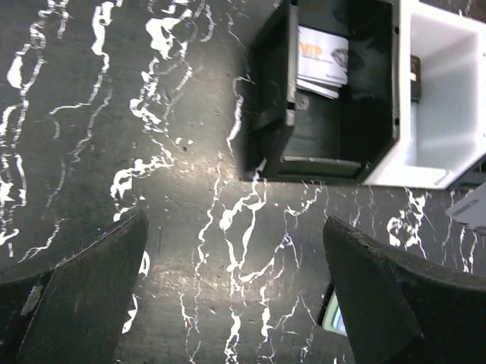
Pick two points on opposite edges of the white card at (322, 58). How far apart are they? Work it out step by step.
Real size ≈ 5.4 cm
Edges: (322, 81), (323, 33)
Size in the image = sqrt((323 - 322)^2 + (81 - 33)^2) = 48 px
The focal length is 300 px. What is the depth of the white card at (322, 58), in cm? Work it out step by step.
Distance from the camera = focal length * real size / size in the image = 300 * 5.4 / 48 = 33.8 cm
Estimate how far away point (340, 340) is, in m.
0.34
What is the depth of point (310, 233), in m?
0.33
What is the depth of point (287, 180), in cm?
32.5
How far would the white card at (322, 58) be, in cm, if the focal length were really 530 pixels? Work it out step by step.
Distance from the camera = focal length * real size / size in the image = 530 * 5.4 / 48 = 59.6 cm
